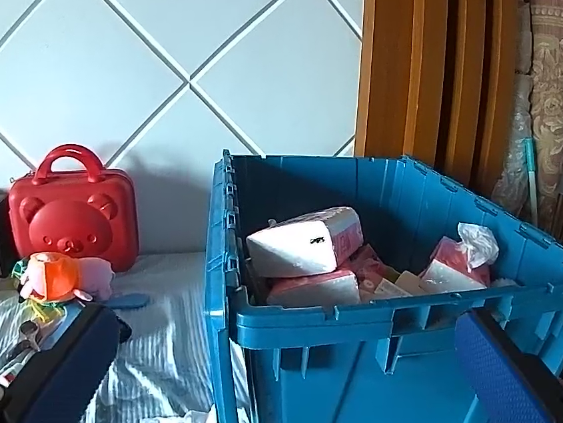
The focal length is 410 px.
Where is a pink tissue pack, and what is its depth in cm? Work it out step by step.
Pixel: (314, 243)
Opposite edges: (298, 216), (312, 275)
Apparent size = sqrt((312 - 298)^2 + (275 - 216)^2) = 61 px
Actual size: about 5.8 cm
Distance = focal length * actual size / apparent size = 410 * 5.8 / 61 = 39.0 cm
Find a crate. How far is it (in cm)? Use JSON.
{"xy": [355, 387], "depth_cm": 35.2}
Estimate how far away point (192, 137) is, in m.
0.987
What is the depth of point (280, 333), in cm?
29.7
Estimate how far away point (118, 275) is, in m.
0.883
